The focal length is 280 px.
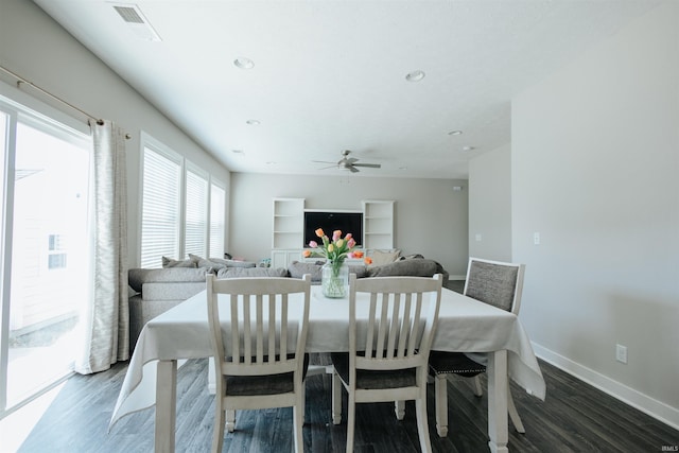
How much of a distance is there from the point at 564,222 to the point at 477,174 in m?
3.08

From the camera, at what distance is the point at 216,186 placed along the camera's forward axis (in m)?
5.86

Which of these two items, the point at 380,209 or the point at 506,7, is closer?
the point at 506,7

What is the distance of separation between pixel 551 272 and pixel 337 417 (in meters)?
2.26

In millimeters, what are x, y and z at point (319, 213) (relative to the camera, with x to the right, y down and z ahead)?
(-481, -312, 6891)

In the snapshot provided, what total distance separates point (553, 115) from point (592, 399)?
7.62 ft

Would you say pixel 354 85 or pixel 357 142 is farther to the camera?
pixel 357 142

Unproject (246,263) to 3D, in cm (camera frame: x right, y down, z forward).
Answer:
(-104, 42, 316)

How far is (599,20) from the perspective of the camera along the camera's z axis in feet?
6.34

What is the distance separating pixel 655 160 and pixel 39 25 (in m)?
4.17

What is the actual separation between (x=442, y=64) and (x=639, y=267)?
2083 millimetres

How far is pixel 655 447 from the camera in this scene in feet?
5.02

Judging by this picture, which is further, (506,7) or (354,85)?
(354,85)

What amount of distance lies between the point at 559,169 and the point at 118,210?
12.8 ft

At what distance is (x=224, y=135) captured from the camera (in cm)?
425

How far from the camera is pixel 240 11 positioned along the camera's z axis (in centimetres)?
183

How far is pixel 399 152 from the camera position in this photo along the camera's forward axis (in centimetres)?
510

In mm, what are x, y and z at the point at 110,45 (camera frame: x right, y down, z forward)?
(-1803, -1431, 2219)

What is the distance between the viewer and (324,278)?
1.85 m

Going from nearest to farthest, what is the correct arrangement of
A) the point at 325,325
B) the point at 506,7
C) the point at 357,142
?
the point at 325,325, the point at 506,7, the point at 357,142

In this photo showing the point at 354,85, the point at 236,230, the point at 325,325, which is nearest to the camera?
the point at 325,325

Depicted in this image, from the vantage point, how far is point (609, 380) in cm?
207

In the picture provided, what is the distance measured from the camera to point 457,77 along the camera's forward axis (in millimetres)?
2615
